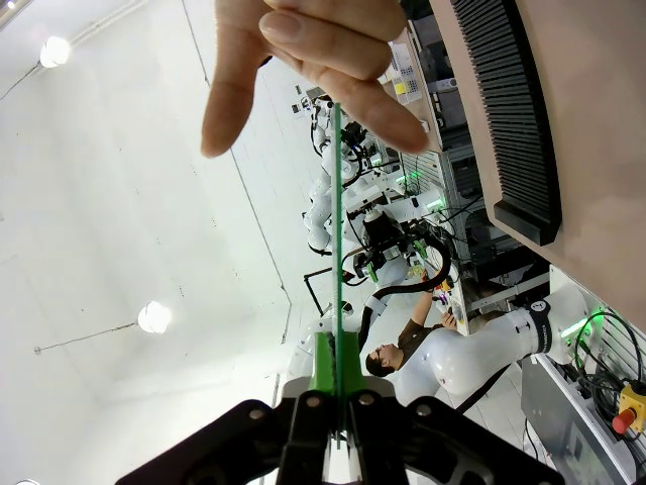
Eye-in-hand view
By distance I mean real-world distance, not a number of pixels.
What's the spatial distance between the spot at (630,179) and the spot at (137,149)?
Close to 5.54 meters.
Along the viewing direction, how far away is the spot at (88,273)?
It's 4.78 meters away.
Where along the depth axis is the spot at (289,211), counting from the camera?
It's roughly 5.53 meters from the lens.
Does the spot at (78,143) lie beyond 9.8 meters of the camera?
no
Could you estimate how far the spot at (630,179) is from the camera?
Looks like 0.31 meters.
